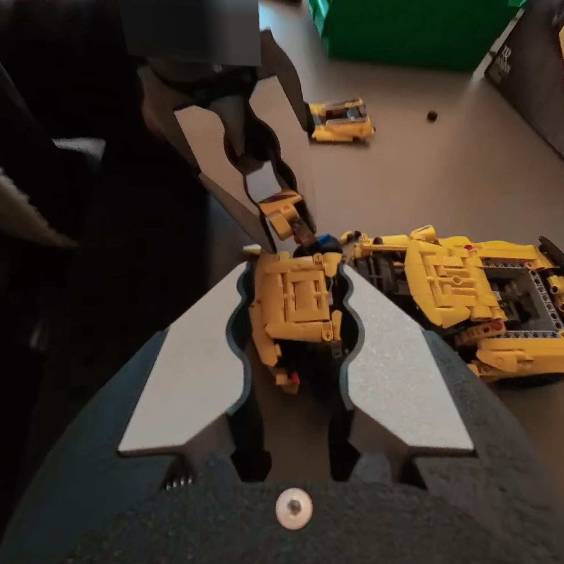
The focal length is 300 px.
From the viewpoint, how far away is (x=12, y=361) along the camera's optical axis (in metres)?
0.25

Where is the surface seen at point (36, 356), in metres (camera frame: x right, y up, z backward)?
(-0.193, -0.060, -0.252)

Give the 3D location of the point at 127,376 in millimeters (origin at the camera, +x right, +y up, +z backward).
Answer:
(-39, -25, -80)

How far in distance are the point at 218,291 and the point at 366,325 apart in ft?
0.18

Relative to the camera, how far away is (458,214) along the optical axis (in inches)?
13.59

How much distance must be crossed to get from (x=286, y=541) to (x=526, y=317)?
0.30 metres

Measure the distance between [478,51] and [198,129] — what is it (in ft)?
1.81

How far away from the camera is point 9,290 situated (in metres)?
0.27

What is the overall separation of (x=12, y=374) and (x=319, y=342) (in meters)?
0.23

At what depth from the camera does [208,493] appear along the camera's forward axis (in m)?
0.05

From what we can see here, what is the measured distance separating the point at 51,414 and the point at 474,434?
8.84 inches

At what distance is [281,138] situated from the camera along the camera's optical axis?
7.78 inches

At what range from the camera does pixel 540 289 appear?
0.791ft

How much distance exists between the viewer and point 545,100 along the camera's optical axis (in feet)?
1.42

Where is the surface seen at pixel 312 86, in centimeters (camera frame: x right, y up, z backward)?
(4.7, 27.5, -44.7)

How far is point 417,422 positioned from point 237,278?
0.08m

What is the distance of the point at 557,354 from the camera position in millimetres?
205

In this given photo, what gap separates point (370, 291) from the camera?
11.1cm
